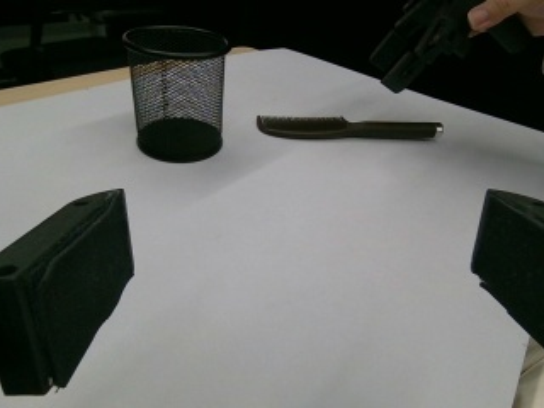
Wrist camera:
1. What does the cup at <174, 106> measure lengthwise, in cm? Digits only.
13
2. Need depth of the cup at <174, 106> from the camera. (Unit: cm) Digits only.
31
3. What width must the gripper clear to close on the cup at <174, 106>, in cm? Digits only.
8
